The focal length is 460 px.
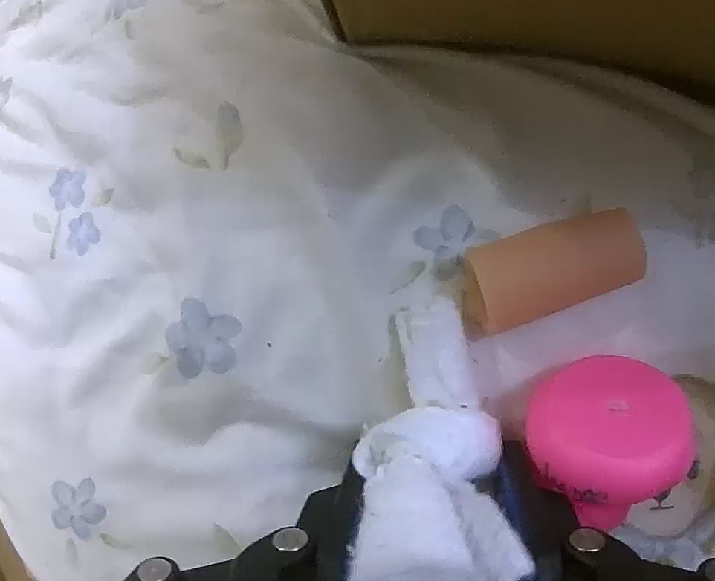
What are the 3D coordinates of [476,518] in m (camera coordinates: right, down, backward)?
(0.022, 0.044, -0.078)

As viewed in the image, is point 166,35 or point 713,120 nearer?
point 713,120

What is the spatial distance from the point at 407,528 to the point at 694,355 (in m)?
0.108

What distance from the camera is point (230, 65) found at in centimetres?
12.6

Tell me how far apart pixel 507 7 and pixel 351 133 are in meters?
0.054

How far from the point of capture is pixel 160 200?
126mm

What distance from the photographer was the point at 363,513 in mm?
84

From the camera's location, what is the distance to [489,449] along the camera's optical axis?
9.9 centimetres

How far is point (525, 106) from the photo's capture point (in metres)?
0.120

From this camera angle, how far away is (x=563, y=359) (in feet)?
0.380

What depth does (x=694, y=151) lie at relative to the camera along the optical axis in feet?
0.376

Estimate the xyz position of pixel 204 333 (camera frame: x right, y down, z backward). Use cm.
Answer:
(-4.3, 1.1, -12.2)

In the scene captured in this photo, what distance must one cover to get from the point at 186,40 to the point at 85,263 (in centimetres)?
7.7

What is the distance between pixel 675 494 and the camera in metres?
0.107

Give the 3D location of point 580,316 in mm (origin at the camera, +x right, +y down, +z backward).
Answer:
(62, 7, -117)

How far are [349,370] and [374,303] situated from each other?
19mm

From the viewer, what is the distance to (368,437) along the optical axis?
103 millimetres

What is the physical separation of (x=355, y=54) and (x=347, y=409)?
101 mm

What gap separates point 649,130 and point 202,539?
184 millimetres
